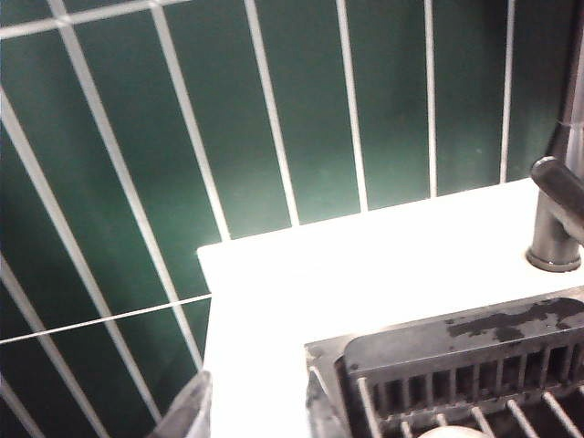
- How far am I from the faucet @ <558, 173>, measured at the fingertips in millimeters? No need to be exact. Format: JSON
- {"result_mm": 285}
